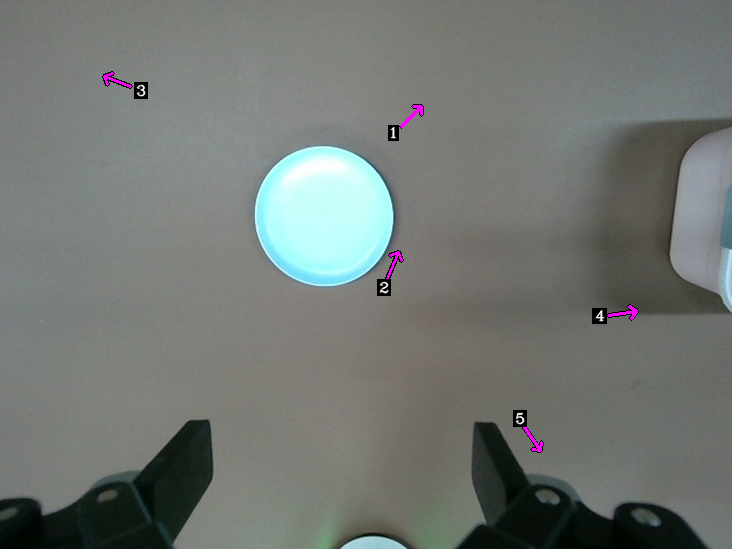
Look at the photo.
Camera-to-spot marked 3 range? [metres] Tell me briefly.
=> Estimated at 0.58 m.
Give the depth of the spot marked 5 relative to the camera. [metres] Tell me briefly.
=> 0.67 m from the camera.
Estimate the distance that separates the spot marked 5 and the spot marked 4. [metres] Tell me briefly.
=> It comes to 0.25 m.
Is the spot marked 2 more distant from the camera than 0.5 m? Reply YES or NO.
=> YES
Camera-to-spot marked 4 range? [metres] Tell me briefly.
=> I'd estimate 0.62 m.
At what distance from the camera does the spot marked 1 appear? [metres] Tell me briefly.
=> I'd say 0.57 m.
